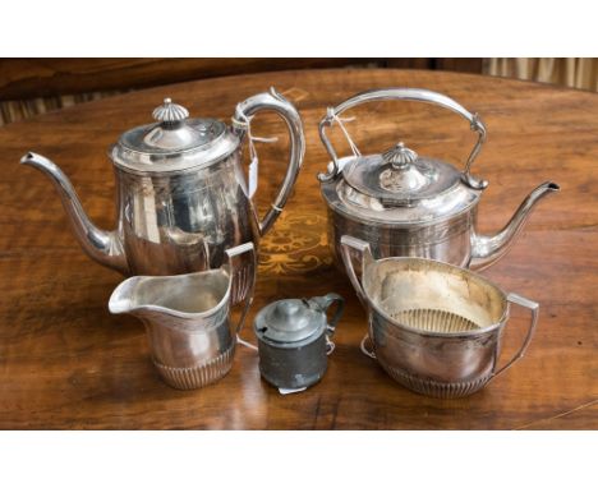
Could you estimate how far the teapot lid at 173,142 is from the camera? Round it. 102 cm
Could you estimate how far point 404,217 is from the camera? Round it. 101 cm
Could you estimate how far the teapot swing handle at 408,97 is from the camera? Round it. 104 cm
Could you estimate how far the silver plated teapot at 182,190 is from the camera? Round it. 101 cm
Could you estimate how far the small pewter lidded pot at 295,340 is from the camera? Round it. 96 cm
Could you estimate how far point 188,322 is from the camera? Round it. 95 cm
